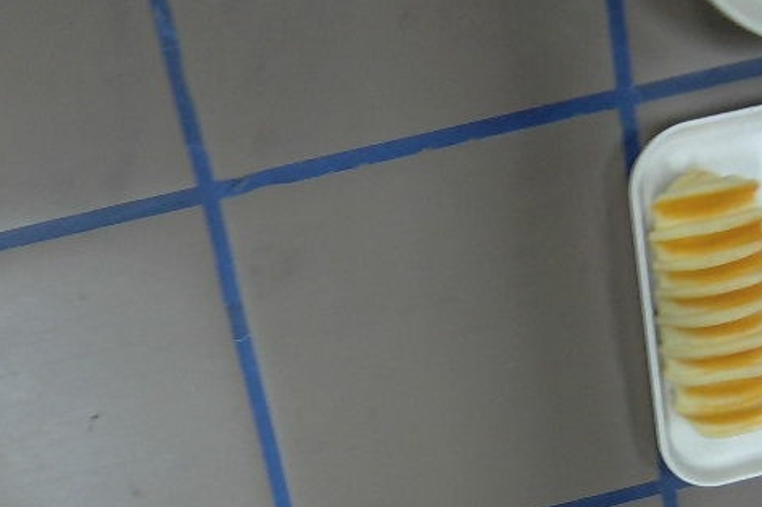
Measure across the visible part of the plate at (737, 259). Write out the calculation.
True size ≈ 22.5 cm
Opposite edges: (737, 111), (737, 480)
Size in pixels = 480 − 111 = 369 px
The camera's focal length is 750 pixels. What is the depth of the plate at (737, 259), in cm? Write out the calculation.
Distance from the camera = focal length × true size ÷ size in pixels = 750 × 22.5 ÷ 369 = 45.7 cm
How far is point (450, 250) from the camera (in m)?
0.432
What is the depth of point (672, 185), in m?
0.417
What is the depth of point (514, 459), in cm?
46.3
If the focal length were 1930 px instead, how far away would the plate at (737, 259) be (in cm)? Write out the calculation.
Distance from the camera = focal length × true size ÷ size in pixels = 1930 × 22.5 ÷ 369 = 117.7 cm
